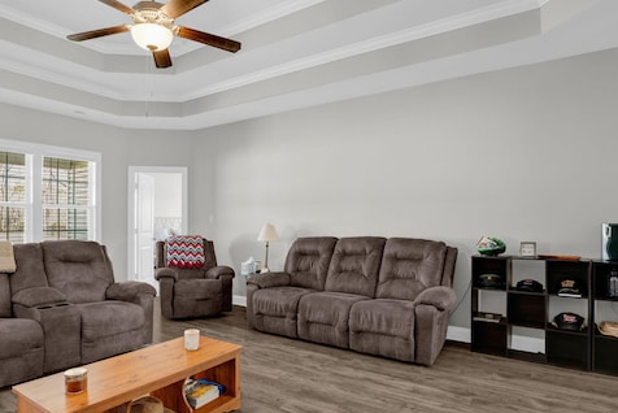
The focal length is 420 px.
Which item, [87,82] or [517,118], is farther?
[87,82]

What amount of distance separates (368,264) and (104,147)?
4.23 metres

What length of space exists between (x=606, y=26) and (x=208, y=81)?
404 centimetres

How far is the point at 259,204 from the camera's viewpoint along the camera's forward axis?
6.05m

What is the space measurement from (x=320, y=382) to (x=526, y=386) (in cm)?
156

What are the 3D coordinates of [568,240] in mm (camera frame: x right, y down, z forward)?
(2352, 319, 4033)

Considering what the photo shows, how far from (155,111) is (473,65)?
4.17 m

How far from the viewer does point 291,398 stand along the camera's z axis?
295 centimetres

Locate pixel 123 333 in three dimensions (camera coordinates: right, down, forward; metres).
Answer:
(-1.69, 1.15, 3.72)

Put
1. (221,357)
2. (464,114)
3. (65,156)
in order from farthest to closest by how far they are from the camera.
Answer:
1. (65,156)
2. (464,114)
3. (221,357)

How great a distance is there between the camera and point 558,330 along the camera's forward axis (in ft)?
12.4

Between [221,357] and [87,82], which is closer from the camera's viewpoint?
[221,357]

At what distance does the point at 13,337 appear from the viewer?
296 cm

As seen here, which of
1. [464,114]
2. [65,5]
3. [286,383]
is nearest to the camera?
[286,383]

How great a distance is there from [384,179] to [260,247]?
81.8 inches

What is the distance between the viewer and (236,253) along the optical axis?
247 inches

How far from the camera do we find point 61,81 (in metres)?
5.01

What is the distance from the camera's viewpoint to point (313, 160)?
5561mm

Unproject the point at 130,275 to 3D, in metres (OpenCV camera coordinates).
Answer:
(-2.73, 1.06, 6.25)

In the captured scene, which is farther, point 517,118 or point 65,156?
point 65,156

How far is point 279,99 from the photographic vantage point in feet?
16.9

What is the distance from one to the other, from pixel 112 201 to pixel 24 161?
1.27m

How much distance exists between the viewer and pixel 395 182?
16.3 ft
